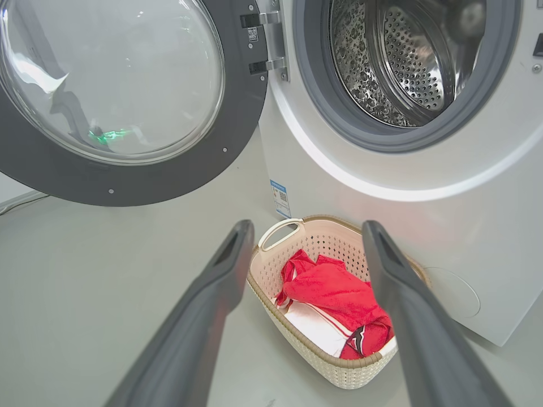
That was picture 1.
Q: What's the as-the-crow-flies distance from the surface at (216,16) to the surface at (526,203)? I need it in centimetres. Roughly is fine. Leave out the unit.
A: 50
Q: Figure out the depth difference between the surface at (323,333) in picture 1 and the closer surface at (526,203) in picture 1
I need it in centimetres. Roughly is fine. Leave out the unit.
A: 15
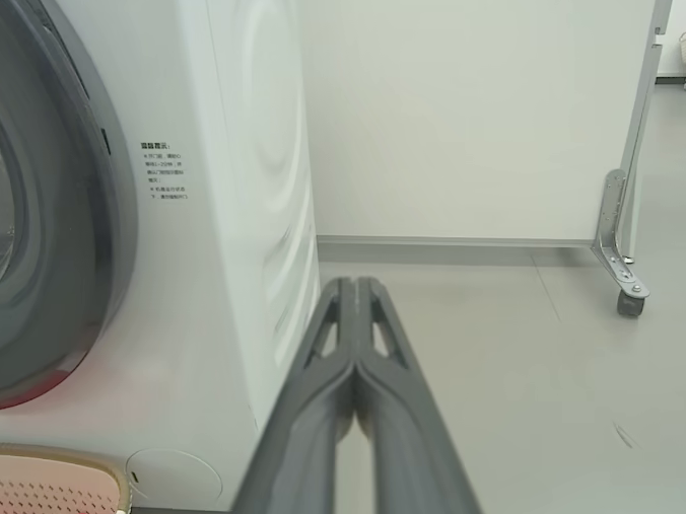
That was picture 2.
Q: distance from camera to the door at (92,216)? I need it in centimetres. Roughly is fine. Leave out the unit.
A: 36
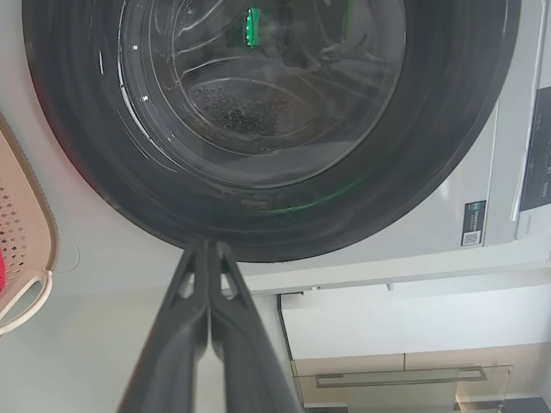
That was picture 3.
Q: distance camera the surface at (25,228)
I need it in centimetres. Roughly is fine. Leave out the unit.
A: 44
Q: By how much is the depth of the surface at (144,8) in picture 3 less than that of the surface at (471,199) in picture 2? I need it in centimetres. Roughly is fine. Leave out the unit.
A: 64
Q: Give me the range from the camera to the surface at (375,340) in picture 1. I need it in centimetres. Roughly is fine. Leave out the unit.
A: 41
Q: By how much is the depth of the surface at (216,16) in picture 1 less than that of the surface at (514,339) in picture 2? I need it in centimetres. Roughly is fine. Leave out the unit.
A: 44
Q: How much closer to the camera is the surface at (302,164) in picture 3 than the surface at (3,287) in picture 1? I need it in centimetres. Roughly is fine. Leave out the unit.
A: 28
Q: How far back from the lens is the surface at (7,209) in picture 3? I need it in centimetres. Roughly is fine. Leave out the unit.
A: 42
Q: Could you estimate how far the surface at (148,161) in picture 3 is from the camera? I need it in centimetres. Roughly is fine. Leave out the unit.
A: 45
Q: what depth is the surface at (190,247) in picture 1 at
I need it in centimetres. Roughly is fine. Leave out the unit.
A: 80
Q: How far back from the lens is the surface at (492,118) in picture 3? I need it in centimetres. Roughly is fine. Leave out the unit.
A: 45
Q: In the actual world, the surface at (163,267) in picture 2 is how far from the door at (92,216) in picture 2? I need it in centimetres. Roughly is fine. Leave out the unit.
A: 8
